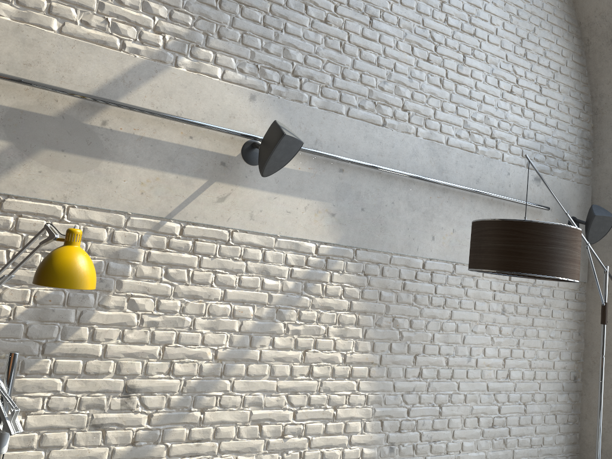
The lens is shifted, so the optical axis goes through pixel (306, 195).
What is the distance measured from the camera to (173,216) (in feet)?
8.81

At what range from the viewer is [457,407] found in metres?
3.53

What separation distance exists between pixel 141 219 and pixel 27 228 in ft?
1.64

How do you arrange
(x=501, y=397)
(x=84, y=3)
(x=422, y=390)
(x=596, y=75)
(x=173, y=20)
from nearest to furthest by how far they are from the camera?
(x=84, y=3)
(x=173, y=20)
(x=422, y=390)
(x=501, y=397)
(x=596, y=75)

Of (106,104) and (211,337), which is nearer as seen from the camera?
(106,104)

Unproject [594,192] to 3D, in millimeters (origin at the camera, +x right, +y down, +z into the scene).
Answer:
(2375, -24, 4347)

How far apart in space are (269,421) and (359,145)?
5.49 feet

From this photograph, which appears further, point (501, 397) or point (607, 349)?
point (607, 349)

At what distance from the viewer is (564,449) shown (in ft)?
13.2

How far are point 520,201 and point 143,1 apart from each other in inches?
113

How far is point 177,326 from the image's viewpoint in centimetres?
267

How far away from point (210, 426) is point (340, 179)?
1535mm

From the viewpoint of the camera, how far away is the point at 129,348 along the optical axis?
2.55 meters

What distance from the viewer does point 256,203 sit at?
2.91m

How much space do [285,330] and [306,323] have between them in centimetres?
13

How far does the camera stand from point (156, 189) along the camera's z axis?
8.71 ft

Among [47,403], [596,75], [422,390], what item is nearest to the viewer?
[47,403]

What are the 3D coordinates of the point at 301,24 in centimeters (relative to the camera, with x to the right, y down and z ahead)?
(-3, -101, 312)

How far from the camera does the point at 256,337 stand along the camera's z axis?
2866 millimetres

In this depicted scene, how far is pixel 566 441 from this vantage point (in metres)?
4.04

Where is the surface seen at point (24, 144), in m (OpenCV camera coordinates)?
(-1.27, -0.23, 2.38)

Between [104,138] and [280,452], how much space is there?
1.92 metres

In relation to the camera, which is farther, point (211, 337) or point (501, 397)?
point (501, 397)
